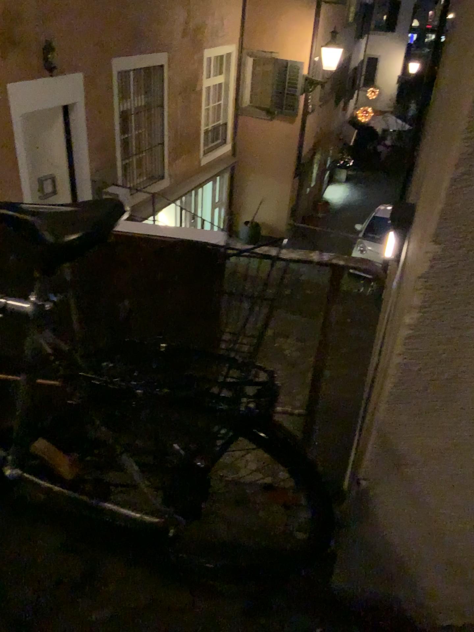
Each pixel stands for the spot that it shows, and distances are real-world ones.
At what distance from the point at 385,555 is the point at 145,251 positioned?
0.91m

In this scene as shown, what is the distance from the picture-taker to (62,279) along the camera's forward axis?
49.1 inches

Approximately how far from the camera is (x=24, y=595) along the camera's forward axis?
4.43 ft

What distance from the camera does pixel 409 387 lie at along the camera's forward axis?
100 centimetres

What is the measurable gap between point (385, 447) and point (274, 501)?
0.53 metres

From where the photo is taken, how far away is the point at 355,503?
1.21 m

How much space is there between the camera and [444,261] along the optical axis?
86 cm

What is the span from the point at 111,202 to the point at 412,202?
1304 mm

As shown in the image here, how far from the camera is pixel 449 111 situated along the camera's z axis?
927mm

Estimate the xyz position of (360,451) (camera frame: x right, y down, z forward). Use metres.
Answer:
(0.27, 0.31, 1.13)

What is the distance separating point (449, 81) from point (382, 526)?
952 millimetres

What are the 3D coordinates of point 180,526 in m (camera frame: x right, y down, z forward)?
(-0.16, 0.63, 1.52)

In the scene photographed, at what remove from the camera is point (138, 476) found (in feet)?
3.82

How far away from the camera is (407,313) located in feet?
3.17

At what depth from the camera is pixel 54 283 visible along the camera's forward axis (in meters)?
1.25

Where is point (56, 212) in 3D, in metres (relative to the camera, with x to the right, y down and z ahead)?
(-0.28, -0.15, 0.83)
